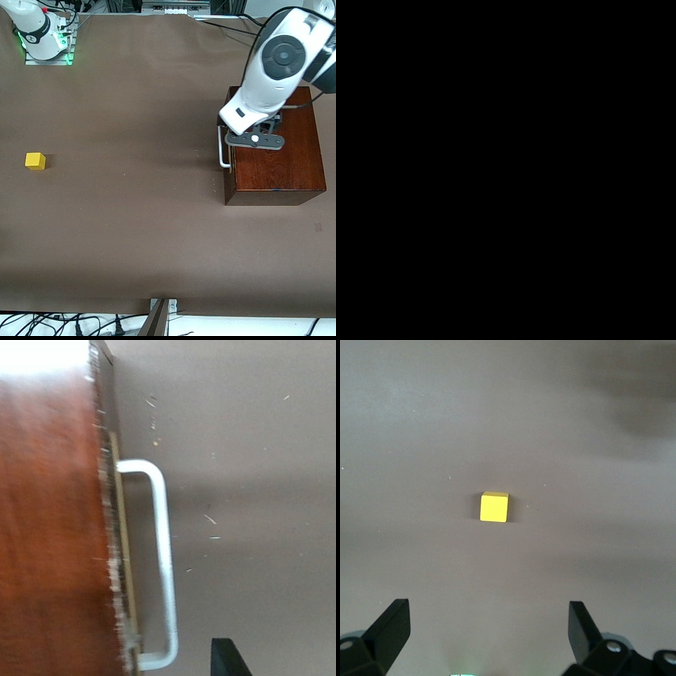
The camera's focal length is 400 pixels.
nearer to lens (the surface at <187, 661> / the surface at <51, 382>) = the surface at <51, 382>
closer to viewer the surface at <109, 482> vs the surface at <179, 528> = the surface at <109, 482>
3D distance between the surface at <109, 482> and the surface at <330, 497> = 30.9 centimeters
the surface at <145, 376> depth from viewpoint = 40.9 centimeters
distance camera to the surface at <26, 543> = 22.8 centimeters
viewer distance to the surface at <330, 497> = 45.7 centimeters
